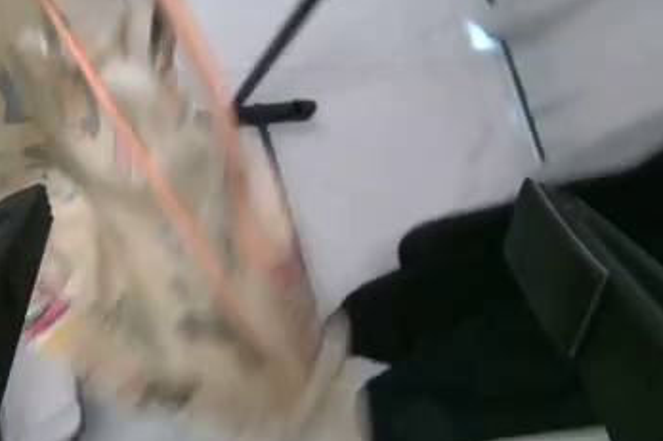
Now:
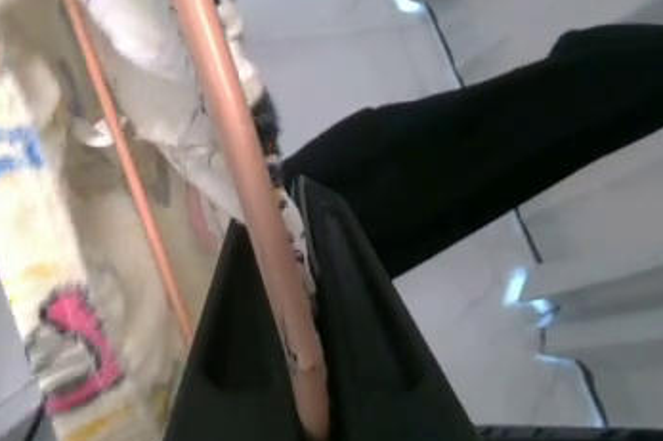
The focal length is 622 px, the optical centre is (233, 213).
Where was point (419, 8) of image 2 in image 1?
[494, 45]
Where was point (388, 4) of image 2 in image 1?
[463, 38]
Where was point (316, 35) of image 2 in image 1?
[385, 65]
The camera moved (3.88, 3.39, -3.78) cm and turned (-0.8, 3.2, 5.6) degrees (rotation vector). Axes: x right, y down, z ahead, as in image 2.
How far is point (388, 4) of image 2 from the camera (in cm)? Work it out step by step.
In image 1: (463, 38)
Lens distortion: small
Corrected for the turn = (463, 38) rotated by (0.8, -3.2, -5.6) degrees = (407, 12)
Shift in x = 407 − 388 = 19 px
Pixels from centre = 407 − 233 = 174 px
Depth = (focal length × move right − pixels from centre × move ahead) ÷ shift = (622 × 3.88 − 174 × (-3.78)) ÷ 19 = (2413.36 − (-657.72)) ÷ 19 = 3071.08 ÷ 19 = 161.6 cm
